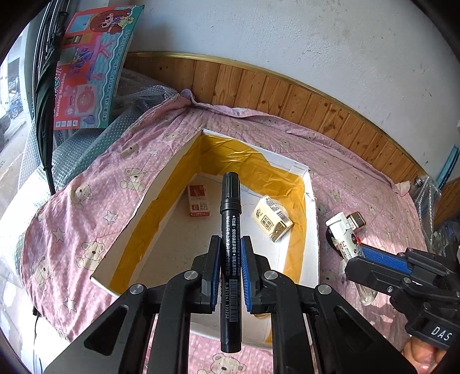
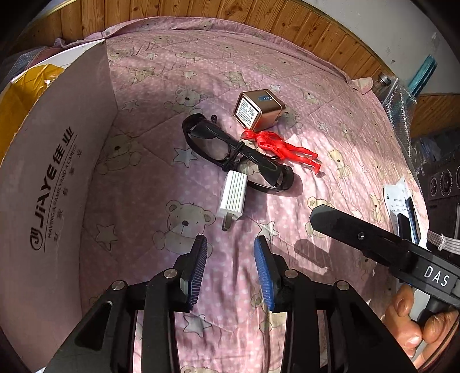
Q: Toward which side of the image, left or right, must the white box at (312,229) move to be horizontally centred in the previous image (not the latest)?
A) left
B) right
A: A
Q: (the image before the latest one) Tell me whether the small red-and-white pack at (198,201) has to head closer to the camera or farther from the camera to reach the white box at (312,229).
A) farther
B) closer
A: B
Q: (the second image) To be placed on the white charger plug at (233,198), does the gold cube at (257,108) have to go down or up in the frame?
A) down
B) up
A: A
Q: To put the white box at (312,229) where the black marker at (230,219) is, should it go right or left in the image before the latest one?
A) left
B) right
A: A
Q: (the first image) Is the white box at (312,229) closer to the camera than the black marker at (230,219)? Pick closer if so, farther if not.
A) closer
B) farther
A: B
